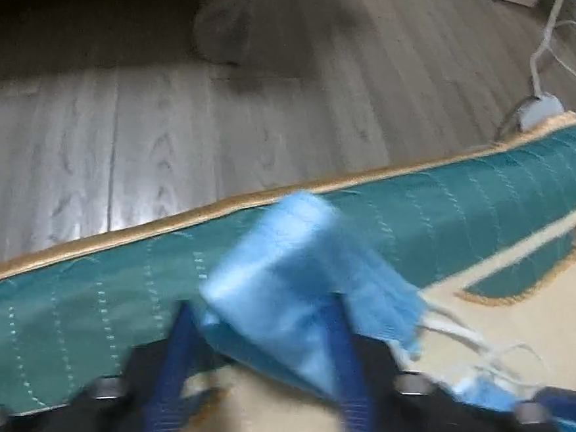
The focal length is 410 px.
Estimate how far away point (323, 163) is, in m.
0.467
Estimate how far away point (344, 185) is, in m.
0.182
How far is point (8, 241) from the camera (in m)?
0.381
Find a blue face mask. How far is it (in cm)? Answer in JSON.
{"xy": [267, 290], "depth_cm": 10.7}
